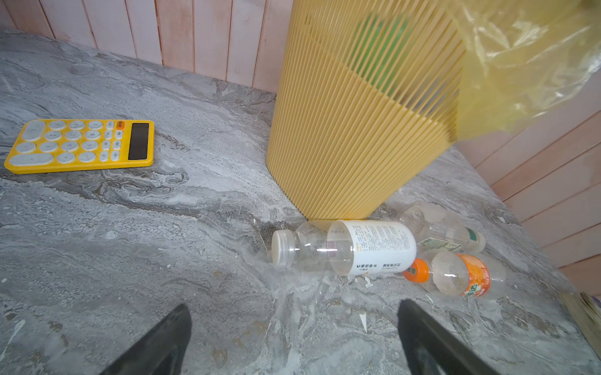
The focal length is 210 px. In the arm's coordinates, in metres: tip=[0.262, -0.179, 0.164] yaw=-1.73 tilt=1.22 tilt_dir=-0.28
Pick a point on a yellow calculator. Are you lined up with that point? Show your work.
Yellow calculator: at (81, 146)
Going straight down, the gripper lands at: (246, 354)
Gap right in the picture ≈ -0.236 m
Gap up in the picture ≈ 0.190 m
Picture right, in the arm's axes = (cos(yaw), sin(yaw)) = (cos(-1.73), sin(-1.73)) = (-0.159, -0.987)
Picture up, in the arm's axes = (-sin(yaw), cos(yaw)) = (0.987, -0.159)
Move = gap right × picture right + gap up × picture up = -0.236 × (-0.159, -0.987) + 0.190 × (0.987, -0.159) = (0.225, 0.203) m
Goal = tip + move = (0.262, -0.179) + (0.225, 0.203) = (0.487, 0.024) m
Length of the move = √(0.225² + 0.203²) = 0.303 m
Lined up (within 0.02 m)? 0.303 ≥ 0.02, so no
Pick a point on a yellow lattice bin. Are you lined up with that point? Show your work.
Yellow lattice bin: at (357, 146)
Going straight down, the gripper lands at: (246, 354)
Gap right in the picture ≈ 0.066 m
Gap up in the picture ≈ 0.142 m
Picture right, in the arm's axes = (cos(yaw), sin(yaw)) = (cos(-1.73), sin(-1.73)) = (-0.159, -0.987)
Picture up, in the arm's axes = (-sin(yaw), cos(yaw)) = (0.987, -0.159)
Move = gap right × picture right + gap up × picture up = 0.066 × (-0.159, -0.987) + 0.142 × (0.987, -0.159) = (0.130, -0.088) m
Goal = tip + move = (0.262, -0.179) + (0.130, -0.088) = (0.392, -0.267) m
Length of the move = √(0.130² + (-0.088)²) = 0.157 m
Lined up (within 0.02 m)? 0.157 ≥ 0.02, so no
